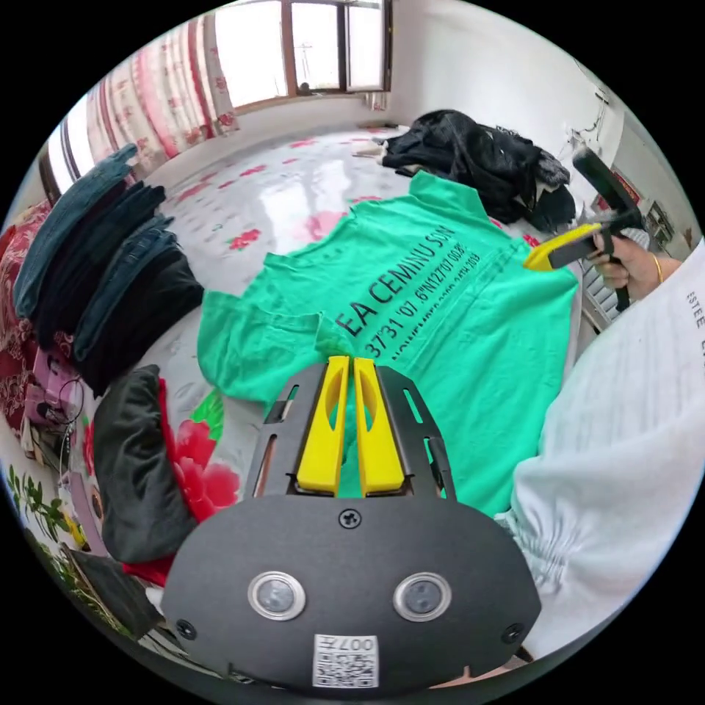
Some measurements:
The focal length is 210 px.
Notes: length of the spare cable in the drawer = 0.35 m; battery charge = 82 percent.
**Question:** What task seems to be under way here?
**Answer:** Someone seems to be folding clothes using hand-held grippers.

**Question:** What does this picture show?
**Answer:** A fisheye view shows a gripper with yellow jaws over a green T-shirt laid on a flowery surface, with dark clothes around it and a second gripper held in a hand on the right.

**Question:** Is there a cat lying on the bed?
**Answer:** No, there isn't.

**Question:** I need the actual distance from the surface at 294,287 to the green short sleeve at 440,308, not the on-screen one. I need it in millimeters.
**Answer:** 215

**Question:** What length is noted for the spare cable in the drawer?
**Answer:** The spare cable's length is noted as 0.35 m.

